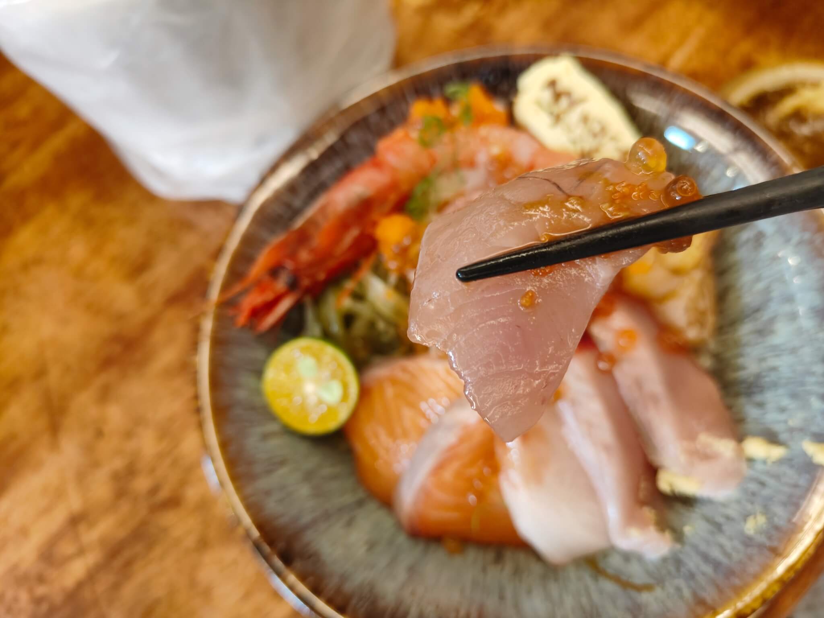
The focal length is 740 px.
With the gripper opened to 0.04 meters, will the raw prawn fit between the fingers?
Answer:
Yes
